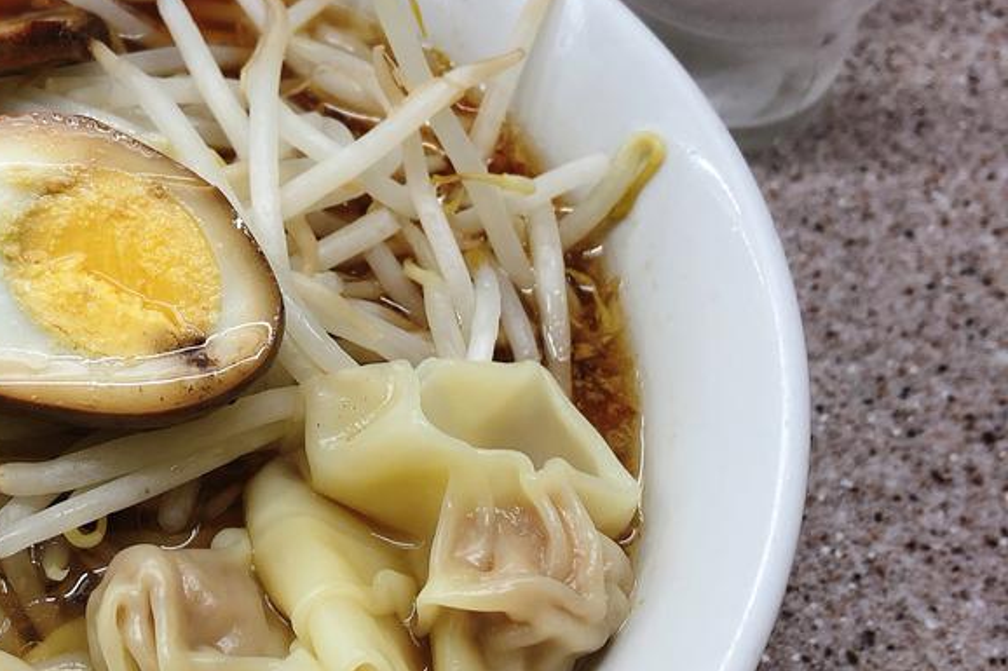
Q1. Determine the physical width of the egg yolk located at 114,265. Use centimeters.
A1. 3cm

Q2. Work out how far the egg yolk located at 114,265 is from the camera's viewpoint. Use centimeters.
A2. 25cm

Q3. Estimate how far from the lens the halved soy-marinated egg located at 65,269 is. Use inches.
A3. 10in

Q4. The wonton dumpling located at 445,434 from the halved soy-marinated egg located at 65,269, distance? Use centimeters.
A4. 5cm

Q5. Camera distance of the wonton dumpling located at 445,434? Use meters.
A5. 0.25m

